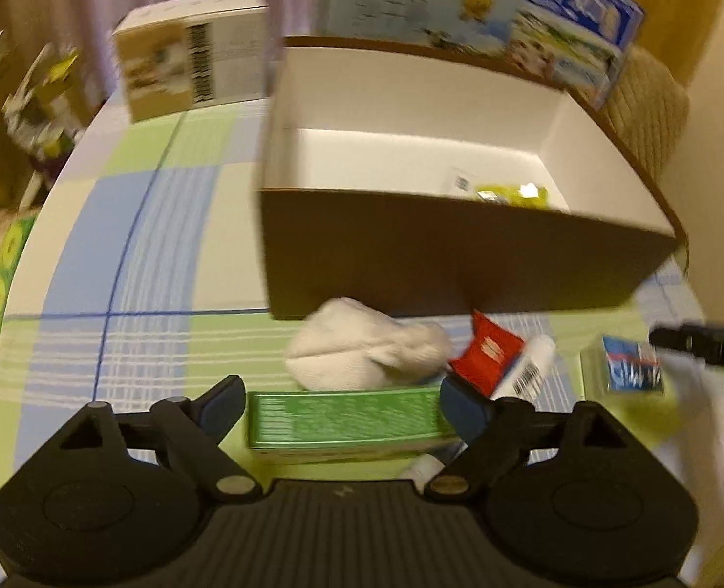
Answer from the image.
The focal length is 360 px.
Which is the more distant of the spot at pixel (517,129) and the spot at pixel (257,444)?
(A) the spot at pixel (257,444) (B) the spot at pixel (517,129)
(B) the spot at pixel (517,129)
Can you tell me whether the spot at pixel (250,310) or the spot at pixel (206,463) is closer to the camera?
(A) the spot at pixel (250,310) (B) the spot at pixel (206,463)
(B) the spot at pixel (206,463)
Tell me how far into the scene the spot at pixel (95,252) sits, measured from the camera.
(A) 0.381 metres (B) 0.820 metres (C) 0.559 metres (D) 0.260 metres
(D) 0.260 metres
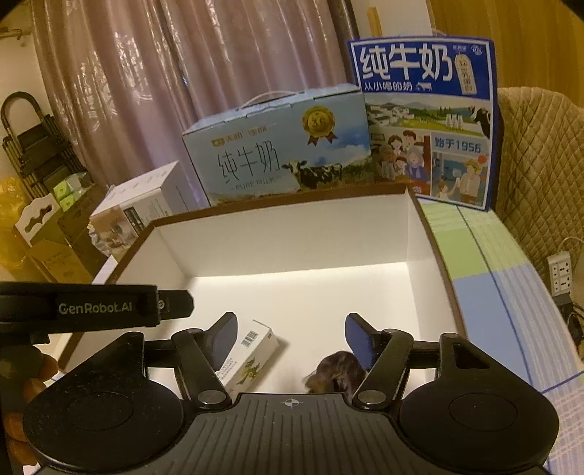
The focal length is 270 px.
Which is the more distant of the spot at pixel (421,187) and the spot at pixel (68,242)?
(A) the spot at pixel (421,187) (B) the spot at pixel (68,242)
(B) the spot at pixel (68,242)
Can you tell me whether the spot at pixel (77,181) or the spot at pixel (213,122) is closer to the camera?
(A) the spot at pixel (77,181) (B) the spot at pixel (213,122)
(B) the spot at pixel (213,122)
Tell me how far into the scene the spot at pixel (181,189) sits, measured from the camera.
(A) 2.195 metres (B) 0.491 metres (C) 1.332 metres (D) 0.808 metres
(B) 0.491 metres
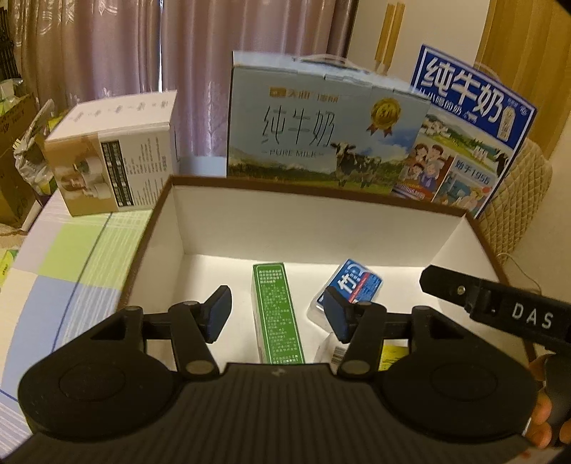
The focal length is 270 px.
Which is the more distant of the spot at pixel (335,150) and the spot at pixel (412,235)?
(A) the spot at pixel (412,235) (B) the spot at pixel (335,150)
(B) the spot at pixel (335,150)
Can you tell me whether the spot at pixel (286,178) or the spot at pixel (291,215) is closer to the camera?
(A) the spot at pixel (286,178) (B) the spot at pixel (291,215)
(B) the spot at pixel (291,215)
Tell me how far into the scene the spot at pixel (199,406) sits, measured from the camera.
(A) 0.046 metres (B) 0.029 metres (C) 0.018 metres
(A) 0.046 metres
